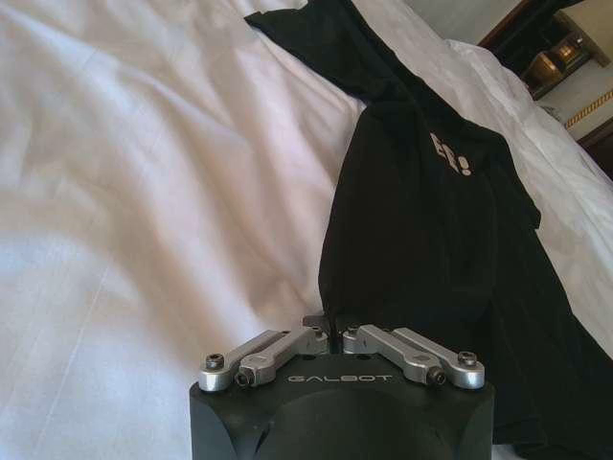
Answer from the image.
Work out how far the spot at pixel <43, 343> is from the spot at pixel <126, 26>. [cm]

distance from the spot at pixel <43, 343> to the spot at pixel <126, 26> is roughly 23.8 centimetres

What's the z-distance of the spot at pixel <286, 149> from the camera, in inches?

The spot at pixel <286, 149> has a depth from the camera of 12.1 inches.

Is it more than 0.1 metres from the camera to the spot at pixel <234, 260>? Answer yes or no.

Yes

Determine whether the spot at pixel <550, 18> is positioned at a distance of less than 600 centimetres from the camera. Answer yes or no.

Yes

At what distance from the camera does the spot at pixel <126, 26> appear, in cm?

From the viewpoint of this photo, the spot at pixel <126, 26> is 27.2 centimetres away.

